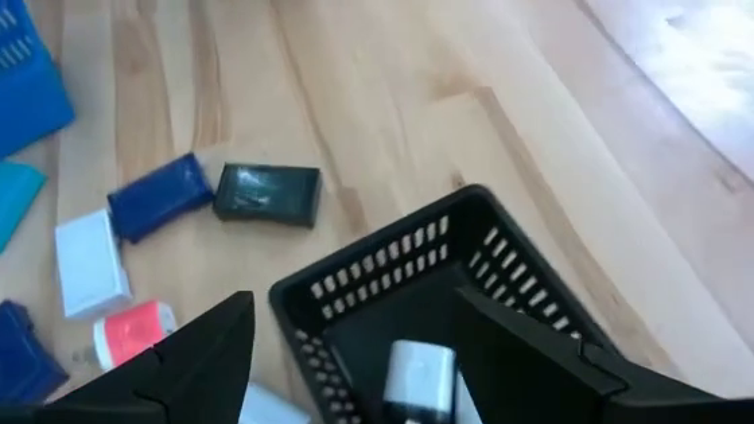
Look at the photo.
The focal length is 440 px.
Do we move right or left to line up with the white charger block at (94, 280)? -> Left.
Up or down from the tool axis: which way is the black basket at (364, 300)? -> Down.
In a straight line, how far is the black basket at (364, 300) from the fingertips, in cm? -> 12.5 centimetres.
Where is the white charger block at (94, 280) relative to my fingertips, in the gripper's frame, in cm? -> Left: 14.3 centimetres; down: 5.4 centimetres; forward: 13.3 centimetres.
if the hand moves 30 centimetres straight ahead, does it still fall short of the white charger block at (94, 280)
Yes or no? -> No.
